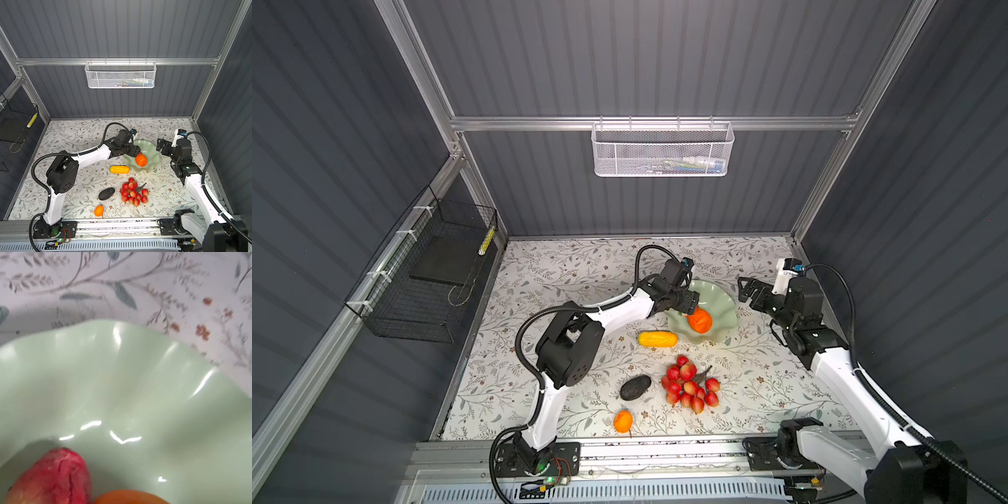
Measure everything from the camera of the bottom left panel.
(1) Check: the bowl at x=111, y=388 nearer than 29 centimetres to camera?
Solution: Yes.
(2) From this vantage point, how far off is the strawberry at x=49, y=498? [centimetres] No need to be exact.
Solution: Approx. 12 centimetres.
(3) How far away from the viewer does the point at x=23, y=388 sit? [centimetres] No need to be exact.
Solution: Approx. 13 centimetres.
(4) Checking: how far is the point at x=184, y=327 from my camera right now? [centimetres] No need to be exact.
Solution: Approx. 28 centimetres.
